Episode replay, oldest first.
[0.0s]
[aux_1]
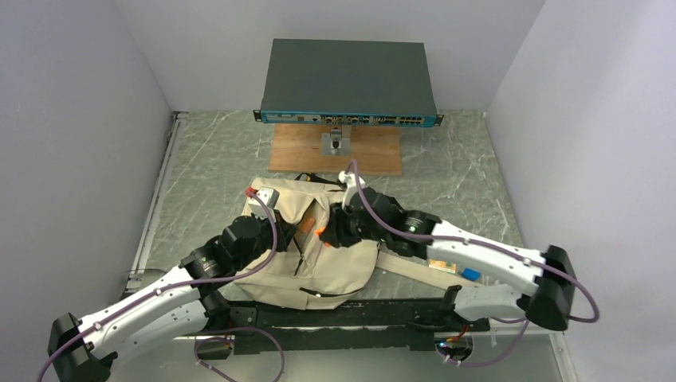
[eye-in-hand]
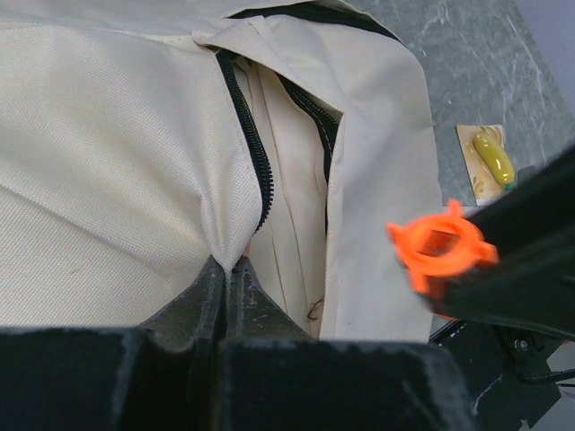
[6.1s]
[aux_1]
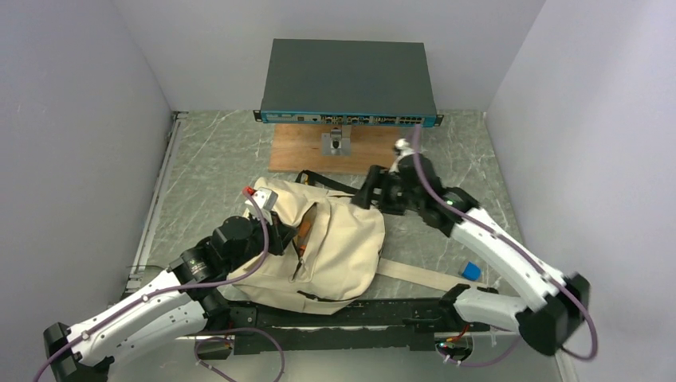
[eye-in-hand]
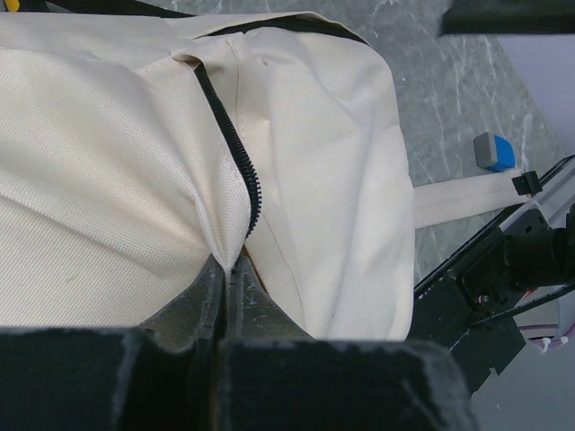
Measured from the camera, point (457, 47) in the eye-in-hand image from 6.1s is 591 millimetres away.
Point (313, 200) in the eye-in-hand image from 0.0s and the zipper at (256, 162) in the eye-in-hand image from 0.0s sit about 99 millimetres from each other.
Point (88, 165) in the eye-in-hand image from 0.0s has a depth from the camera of 158 millimetres.
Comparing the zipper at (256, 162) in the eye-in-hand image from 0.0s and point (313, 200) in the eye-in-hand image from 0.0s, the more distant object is point (313, 200) in the eye-in-hand image from 0.0s.
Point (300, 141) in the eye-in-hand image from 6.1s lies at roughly 255 millimetres from the camera.
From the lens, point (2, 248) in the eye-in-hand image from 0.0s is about 154 millimetres away.
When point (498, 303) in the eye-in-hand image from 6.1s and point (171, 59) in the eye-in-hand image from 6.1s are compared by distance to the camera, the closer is point (171, 59) in the eye-in-hand image from 6.1s.
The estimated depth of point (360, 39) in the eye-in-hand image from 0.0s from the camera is 278 millimetres.
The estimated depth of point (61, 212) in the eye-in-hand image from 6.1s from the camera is 159 millimetres.
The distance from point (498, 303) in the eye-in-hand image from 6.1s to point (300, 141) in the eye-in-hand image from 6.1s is 346 millimetres.
